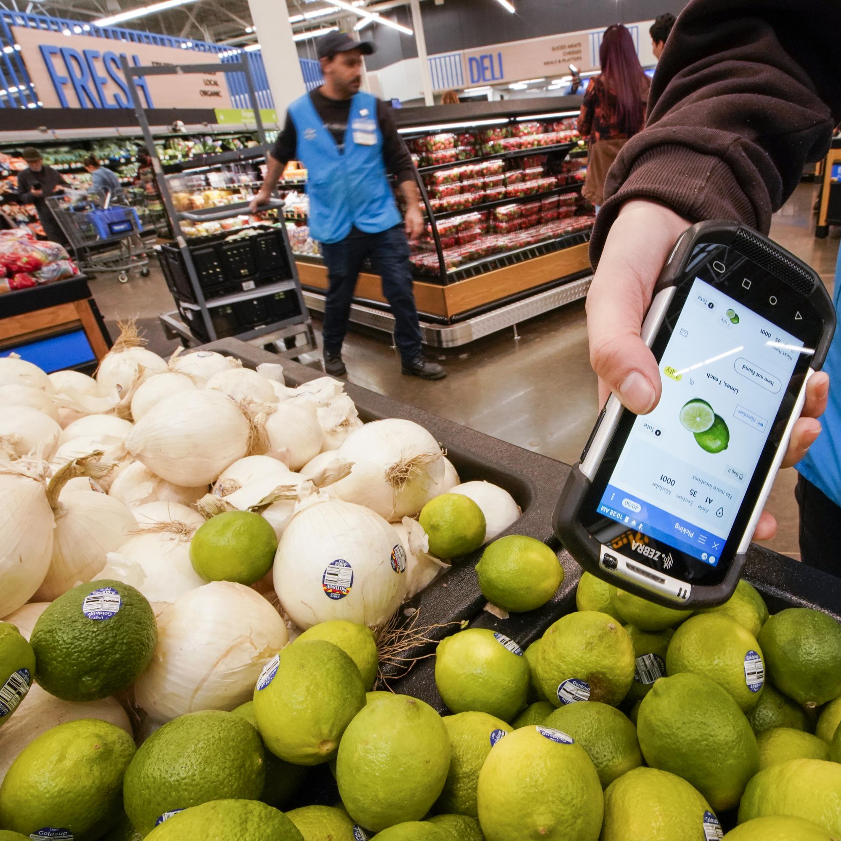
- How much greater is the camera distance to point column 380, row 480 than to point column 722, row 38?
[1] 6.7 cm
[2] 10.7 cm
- [1] 6.7 cm
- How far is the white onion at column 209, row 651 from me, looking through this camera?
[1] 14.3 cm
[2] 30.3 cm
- [2] 30.3 cm
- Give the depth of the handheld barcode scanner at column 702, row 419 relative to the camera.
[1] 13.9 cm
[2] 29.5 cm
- [2] 29.5 cm
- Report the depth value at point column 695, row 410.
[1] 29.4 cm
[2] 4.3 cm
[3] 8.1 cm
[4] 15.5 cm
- [1] 29.4 cm
